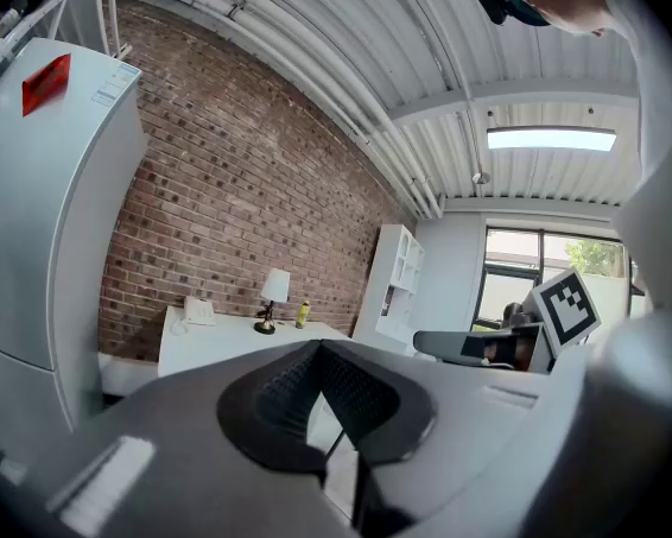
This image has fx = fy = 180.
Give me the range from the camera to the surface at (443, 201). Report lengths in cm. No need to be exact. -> Close to 274 centimetres.
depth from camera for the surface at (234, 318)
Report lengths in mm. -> I'd estimate 995 millimetres.
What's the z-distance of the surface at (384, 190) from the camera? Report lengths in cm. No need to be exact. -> Somewhere near 213 centimetres.
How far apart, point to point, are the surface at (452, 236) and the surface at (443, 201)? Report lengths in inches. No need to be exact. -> Close to 25 inches.
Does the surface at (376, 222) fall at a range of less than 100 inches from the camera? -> Yes
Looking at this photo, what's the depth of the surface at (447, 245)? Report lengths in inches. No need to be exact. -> Roughly 109 inches.
